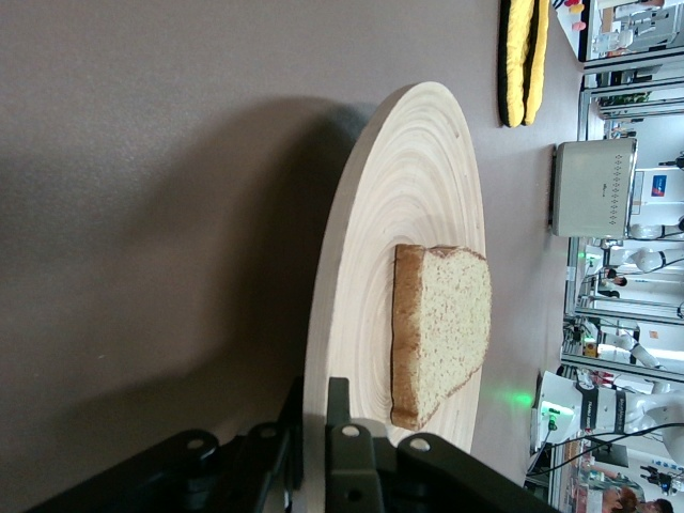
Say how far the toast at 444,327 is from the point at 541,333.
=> About 38.2 inches.
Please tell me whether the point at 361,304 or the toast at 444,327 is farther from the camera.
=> The toast at 444,327.
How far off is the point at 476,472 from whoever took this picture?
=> About 3.9 inches.
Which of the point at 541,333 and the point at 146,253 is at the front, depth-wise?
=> The point at 146,253.
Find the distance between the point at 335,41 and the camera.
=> About 9.2 inches.
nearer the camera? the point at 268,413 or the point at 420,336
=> The point at 268,413.
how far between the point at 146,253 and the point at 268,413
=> About 4.2 inches.
